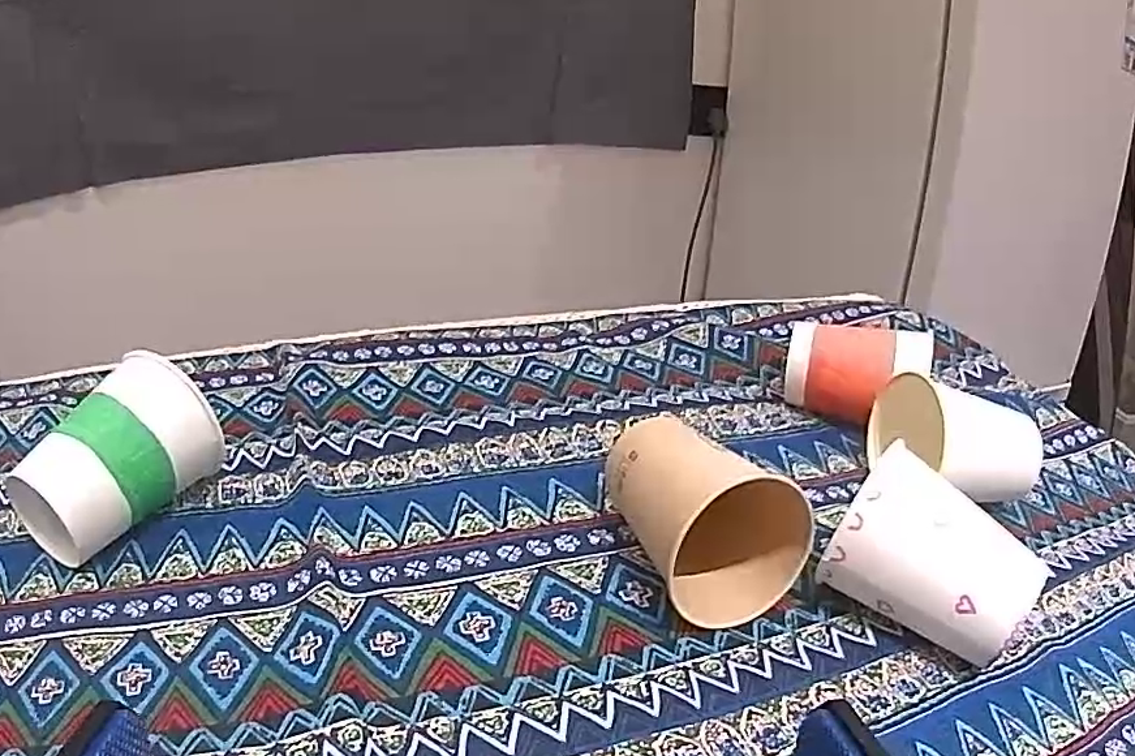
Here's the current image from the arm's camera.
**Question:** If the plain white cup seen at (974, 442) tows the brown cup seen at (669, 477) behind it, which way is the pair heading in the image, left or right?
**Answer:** Right

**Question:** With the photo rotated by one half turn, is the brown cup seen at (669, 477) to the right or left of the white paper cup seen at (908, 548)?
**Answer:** Right

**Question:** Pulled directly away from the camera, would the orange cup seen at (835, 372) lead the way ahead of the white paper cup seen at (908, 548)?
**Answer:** Yes

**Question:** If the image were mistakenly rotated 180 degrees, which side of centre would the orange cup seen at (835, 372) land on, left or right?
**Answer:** Left

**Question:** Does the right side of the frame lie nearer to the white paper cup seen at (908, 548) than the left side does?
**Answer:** Yes

